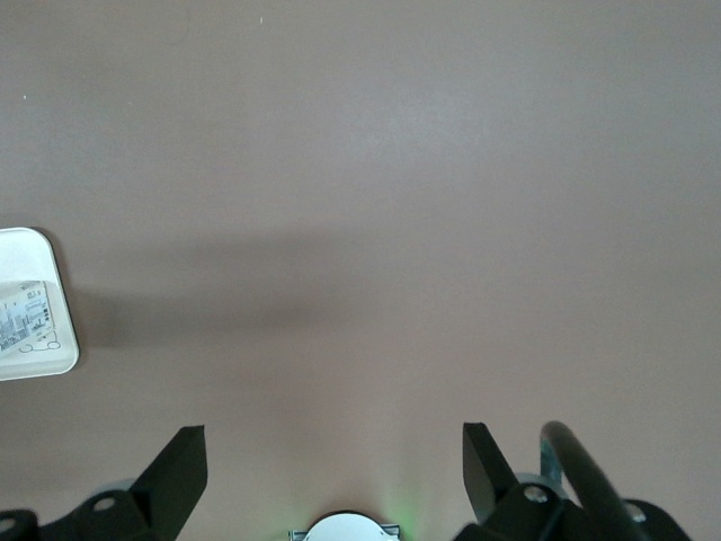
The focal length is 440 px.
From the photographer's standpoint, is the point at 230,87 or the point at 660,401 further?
the point at 660,401

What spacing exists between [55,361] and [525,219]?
2.354 ft

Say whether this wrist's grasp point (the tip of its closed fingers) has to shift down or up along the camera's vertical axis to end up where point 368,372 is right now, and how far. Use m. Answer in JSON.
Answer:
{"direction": "down", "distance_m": 0.094}

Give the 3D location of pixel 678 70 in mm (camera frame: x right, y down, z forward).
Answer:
(427, -273, 585)

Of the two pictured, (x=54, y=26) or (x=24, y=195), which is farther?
(x=24, y=195)

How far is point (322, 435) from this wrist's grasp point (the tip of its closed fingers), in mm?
568

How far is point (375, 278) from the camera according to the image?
2.088ft

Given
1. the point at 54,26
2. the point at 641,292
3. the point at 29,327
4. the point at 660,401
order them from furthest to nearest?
1. the point at 660,401
2. the point at 641,292
3. the point at 29,327
4. the point at 54,26

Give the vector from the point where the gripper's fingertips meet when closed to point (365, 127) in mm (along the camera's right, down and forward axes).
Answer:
(14, -254, 424)

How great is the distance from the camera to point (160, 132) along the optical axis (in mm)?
579

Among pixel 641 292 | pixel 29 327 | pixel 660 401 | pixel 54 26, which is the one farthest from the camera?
pixel 660 401

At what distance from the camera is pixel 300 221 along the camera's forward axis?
0.613m

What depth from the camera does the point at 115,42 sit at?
55.3 centimetres

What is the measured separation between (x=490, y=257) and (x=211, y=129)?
428 mm

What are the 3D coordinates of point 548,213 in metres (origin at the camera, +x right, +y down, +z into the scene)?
(0.265, -0.084, 0.623)

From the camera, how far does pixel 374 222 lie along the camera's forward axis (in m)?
0.618

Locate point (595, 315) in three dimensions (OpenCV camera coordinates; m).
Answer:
(0.354, 0.065, 0.661)

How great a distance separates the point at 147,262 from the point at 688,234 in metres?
0.791

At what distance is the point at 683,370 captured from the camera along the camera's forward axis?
2.260ft

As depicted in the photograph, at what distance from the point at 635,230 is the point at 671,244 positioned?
6.2 cm

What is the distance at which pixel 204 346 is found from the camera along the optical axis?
2.134ft

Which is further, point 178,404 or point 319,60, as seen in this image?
point 178,404

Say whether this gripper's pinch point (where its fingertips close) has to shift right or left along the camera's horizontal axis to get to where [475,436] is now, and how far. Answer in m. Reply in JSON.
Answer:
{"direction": "right", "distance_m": 0.046}

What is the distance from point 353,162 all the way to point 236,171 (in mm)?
161

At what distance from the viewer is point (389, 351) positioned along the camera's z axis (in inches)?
26.10

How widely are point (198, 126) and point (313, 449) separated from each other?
51.2 cm

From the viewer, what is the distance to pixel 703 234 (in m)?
0.639
